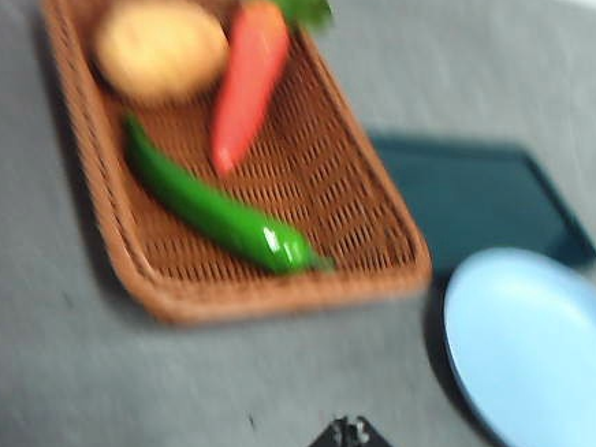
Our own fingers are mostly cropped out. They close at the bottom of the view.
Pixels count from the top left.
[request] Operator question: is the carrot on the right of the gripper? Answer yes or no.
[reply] No
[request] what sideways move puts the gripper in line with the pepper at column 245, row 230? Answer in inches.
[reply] Left by 2.5in
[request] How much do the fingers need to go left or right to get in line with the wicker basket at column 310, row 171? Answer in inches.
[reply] Left by 1.1in
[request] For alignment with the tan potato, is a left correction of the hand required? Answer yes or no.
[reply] Yes
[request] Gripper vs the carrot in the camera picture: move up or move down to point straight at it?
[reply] Up
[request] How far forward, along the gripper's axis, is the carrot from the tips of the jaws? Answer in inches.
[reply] 15.0in
